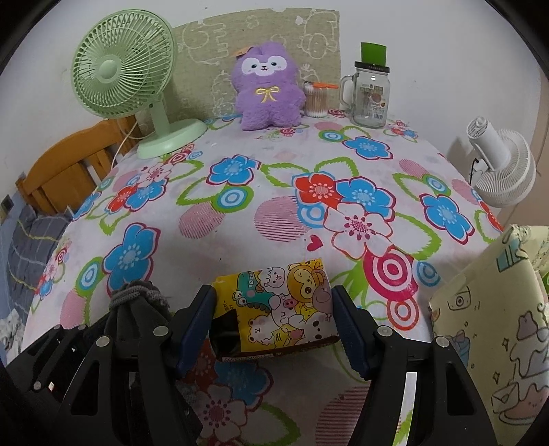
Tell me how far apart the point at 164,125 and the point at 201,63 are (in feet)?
0.613

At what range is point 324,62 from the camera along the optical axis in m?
0.374

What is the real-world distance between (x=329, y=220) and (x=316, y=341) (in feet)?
0.423

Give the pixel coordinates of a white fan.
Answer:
(501, 172)

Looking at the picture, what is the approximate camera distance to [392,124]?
0.390 meters

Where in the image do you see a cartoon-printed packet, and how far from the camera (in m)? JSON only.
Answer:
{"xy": [281, 312], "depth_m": 0.111}

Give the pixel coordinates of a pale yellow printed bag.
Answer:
(491,329)

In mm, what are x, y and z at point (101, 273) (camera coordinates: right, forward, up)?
(-196, 180, -44)

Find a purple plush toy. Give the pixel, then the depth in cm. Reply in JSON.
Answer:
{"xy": [268, 93], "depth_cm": 33.3}

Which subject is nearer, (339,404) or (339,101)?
(339,404)

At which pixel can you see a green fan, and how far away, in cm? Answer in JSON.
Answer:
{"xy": [124, 82], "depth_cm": 21.0}

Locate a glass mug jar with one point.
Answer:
(371, 100)

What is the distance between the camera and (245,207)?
0.225 metres

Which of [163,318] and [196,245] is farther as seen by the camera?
[196,245]

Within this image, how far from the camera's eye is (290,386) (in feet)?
0.362

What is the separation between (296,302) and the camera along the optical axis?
4.45 inches

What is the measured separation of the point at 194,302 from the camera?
98mm

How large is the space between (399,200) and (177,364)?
25.4cm

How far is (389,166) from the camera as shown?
0.262 metres

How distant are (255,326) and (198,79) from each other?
0.554 meters

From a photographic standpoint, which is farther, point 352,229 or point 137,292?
point 352,229

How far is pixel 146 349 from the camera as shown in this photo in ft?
0.200

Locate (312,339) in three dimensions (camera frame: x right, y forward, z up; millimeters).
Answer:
(21, 99, -54)
